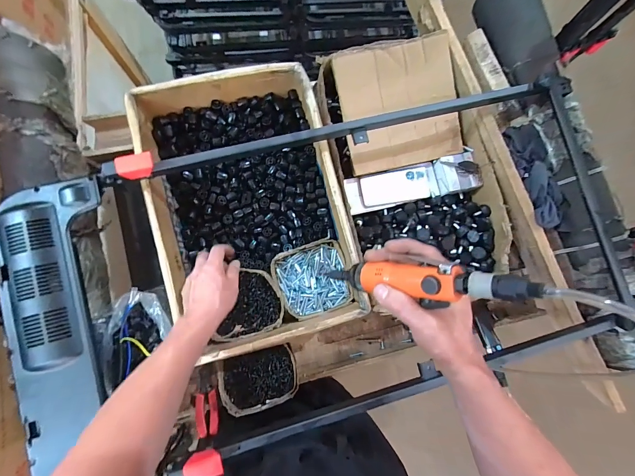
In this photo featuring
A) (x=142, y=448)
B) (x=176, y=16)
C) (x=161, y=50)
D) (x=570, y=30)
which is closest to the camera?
(x=142, y=448)

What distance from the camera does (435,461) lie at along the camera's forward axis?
3.997 feet

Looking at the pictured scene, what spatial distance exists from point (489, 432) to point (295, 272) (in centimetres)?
44.5

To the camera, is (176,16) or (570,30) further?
(176,16)

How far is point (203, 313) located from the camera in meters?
0.469

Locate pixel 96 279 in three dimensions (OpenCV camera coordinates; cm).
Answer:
(-40.3, 7.6, 56.1)

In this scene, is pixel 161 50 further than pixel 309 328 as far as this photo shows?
Yes

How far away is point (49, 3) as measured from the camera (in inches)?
27.70

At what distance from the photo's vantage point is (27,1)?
0.631 meters

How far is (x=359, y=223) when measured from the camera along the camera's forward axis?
2.275 feet

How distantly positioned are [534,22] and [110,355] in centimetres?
109.9

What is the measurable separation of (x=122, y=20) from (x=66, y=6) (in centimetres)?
110.3

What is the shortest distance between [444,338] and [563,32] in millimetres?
800

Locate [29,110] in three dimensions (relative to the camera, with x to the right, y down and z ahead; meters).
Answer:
(-0.514, -0.228, 0.548)

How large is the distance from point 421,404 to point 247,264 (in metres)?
1.038

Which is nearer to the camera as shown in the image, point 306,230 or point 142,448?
point 142,448

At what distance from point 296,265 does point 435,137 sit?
42.5cm

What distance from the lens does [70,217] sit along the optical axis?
1.614 feet

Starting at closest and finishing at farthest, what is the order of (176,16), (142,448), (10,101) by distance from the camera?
(142,448), (10,101), (176,16)

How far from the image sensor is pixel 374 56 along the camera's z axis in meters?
0.675

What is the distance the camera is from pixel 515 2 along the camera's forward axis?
27.87 inches

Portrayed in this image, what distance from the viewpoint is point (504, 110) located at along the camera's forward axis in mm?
682

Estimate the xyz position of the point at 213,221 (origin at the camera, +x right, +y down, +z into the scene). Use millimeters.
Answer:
(-232, -38, 685)
